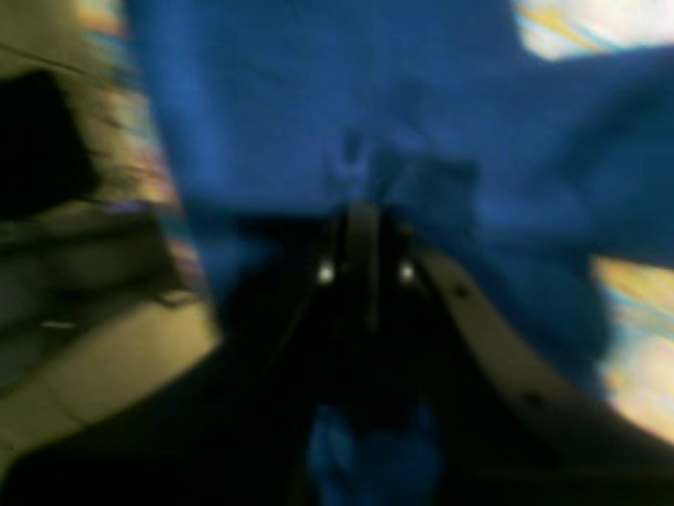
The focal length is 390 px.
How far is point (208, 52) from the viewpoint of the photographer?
149 mm

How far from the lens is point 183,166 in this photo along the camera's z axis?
6.21 inches

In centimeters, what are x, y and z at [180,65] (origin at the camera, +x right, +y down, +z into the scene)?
(-5.8, -7.1, 15.1)

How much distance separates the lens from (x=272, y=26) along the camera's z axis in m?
0.148

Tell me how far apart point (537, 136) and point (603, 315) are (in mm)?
92

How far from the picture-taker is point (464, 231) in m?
0.159

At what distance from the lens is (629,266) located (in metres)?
0.168

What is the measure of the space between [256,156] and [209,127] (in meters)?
0.021

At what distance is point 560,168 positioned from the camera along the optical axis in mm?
153

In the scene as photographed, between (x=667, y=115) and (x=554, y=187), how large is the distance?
0.179 feet

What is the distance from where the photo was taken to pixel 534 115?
150 mm

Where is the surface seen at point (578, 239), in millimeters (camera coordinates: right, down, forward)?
(105, -6, 159)

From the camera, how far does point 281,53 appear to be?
14.9 cm

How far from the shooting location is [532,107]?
0.149m

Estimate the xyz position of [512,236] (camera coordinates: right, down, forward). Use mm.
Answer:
(75, -7, 158)

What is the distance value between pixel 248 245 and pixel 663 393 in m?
0.230

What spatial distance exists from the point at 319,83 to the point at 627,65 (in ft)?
0.421
